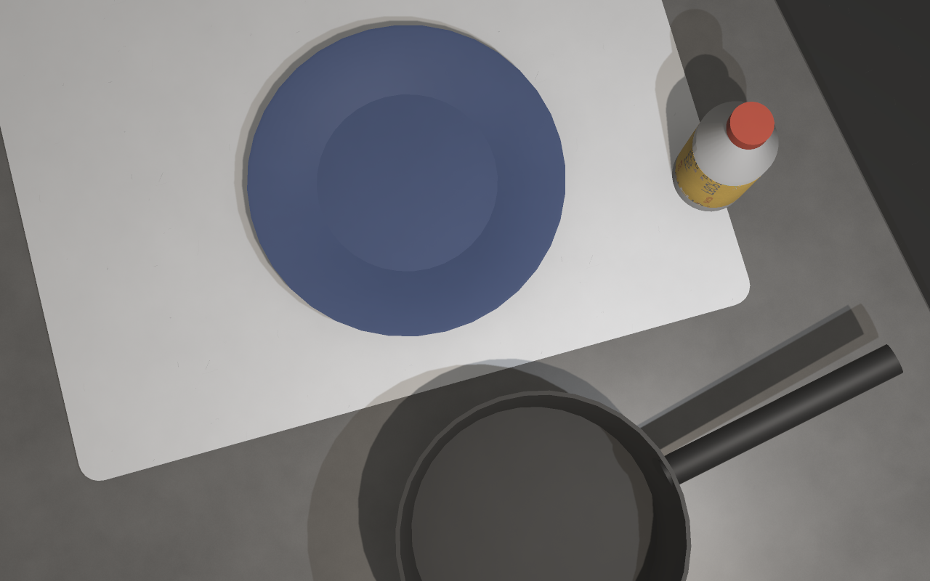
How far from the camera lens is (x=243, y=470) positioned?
3.161ft

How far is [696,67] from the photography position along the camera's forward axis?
3.307ft

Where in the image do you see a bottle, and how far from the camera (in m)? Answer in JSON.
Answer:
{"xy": [725, 155], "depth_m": 0.868}

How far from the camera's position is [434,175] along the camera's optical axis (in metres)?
0.990

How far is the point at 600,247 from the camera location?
0.986m

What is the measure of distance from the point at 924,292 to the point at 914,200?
13.6cm

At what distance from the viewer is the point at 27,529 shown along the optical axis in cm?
95.8

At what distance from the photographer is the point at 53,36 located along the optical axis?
1.011 meters

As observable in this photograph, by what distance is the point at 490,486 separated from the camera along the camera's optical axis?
3.141 ft

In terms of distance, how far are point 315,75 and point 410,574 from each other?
0.394 m

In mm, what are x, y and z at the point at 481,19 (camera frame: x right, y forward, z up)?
(13, 1012, 220)

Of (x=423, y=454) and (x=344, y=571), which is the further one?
(x=344, y=571)

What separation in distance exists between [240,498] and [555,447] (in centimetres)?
24.6

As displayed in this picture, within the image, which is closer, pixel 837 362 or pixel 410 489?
pixel 410 489

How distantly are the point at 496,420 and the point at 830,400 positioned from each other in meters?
0.256

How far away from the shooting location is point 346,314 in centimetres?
96.2

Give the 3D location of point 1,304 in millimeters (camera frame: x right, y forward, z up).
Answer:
(-365, 982, -11)
